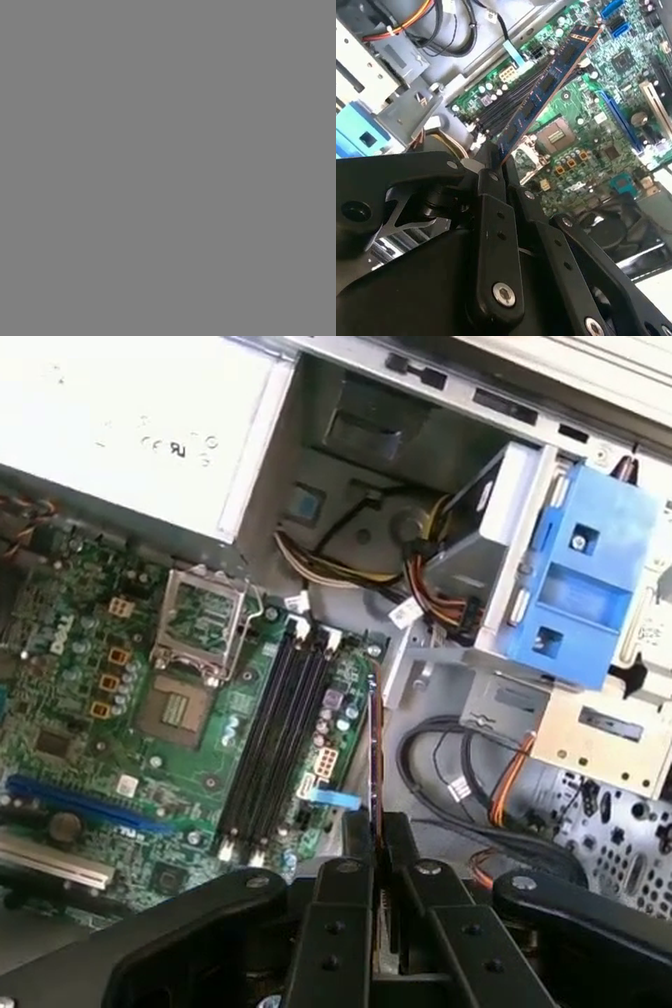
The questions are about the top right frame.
* **lens-to-ram located at (548, 80) distance:** 14.3 centimeters.
* **distant one of pixel (357, 16), pixel (568, 272):** Pixel (357, 16).
* **range the ram located at (548, 80) to pixel (467, 316):** 11.7 centimeters.
* **pixel (520, 82)–pixel (570, 266) distance:** 28.2 centimeters.
* **depth reading for pixel (570, 266):** 8.3 centimeters.
* **nearer to lens (pixel (520, 82) / pixel (568, 187)):** Pixel (520, 82).
